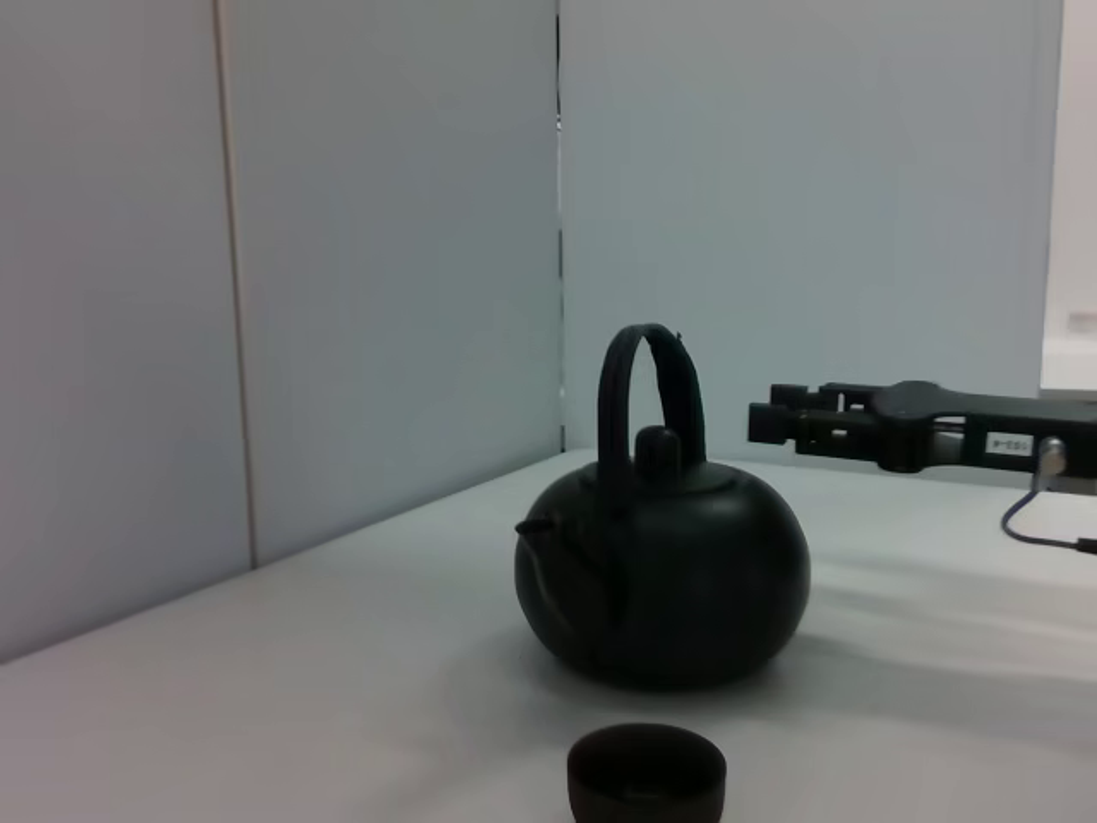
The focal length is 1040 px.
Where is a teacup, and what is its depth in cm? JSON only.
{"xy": [647, 772], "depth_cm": 36.0}
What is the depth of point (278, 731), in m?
0.43
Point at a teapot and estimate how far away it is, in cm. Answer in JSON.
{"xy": [664, 566], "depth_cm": 42.6}
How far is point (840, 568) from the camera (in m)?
0.62
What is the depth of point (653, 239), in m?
0.92
